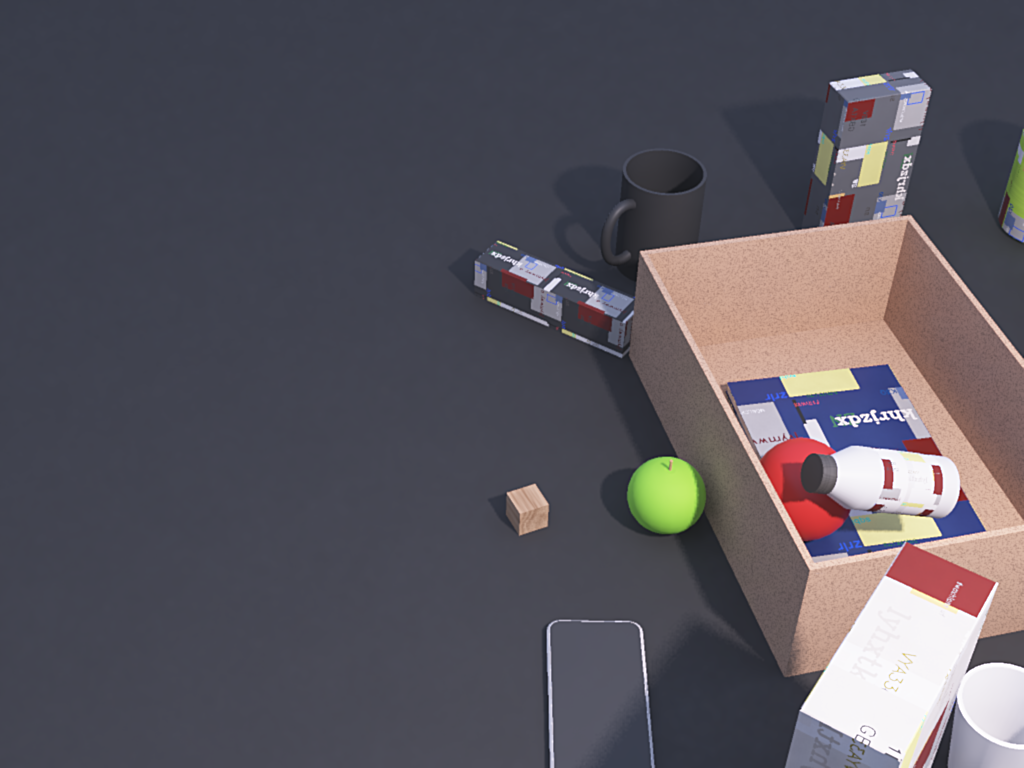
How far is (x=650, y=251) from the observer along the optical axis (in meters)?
1.310

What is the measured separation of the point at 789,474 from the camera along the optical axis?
1.152m

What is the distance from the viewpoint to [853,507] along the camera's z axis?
1120 mm

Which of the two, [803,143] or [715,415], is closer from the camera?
[715,415]

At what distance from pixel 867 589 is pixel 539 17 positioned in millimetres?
1037

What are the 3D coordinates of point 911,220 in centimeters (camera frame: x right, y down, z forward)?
(36.3, -14.9, 135.7)

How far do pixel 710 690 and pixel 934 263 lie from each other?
459mm

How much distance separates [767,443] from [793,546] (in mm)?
235

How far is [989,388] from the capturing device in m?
1.262

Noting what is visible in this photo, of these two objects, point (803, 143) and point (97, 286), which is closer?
point (97, 286)

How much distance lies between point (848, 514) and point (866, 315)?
1.032 feet

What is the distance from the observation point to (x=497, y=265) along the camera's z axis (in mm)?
1417

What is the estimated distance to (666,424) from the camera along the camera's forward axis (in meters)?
1.308

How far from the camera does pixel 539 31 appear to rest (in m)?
1.852

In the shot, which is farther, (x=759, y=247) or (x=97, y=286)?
(x=97, y=286)

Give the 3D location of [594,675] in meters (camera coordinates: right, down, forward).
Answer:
(0.061, 0.215, 1.102)

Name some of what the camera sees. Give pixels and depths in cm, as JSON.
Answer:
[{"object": "mug", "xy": [654, 210], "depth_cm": 141.2}, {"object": "box", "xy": [866, 149], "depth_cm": 144.1}]

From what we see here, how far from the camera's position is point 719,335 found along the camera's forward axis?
1394 mm
